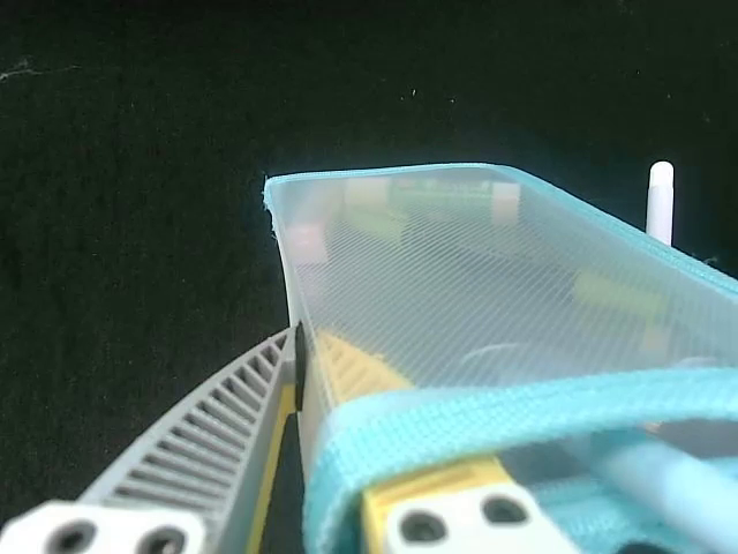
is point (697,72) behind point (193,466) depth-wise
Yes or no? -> Yes.
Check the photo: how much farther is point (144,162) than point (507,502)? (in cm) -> Approximately 26.5cm.
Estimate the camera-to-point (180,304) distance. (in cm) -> Approximately 31.8cm.
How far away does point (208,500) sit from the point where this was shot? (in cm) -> Approximately 8.3cm.
